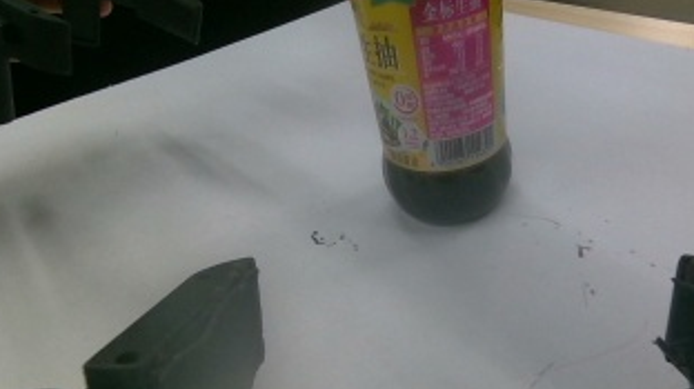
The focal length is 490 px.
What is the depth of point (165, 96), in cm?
43.9
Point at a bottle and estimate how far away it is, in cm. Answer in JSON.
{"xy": [439, 105], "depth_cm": 19.5}
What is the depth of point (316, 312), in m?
0.213
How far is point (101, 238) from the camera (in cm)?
28.0
